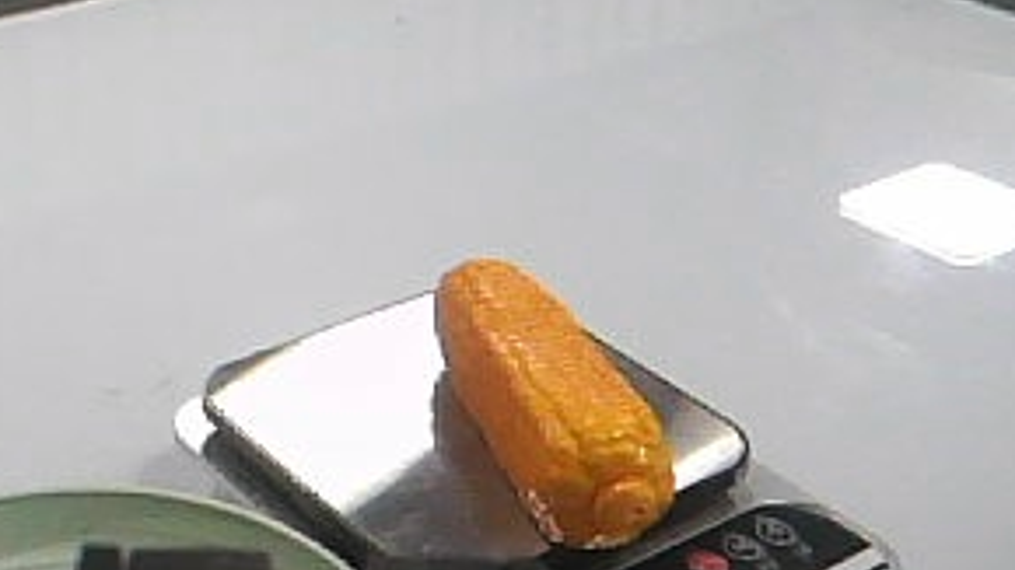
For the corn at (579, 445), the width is 44 millimeters.
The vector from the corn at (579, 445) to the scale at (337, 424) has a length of 98 millimeters.
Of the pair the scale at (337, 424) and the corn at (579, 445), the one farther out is the scale.
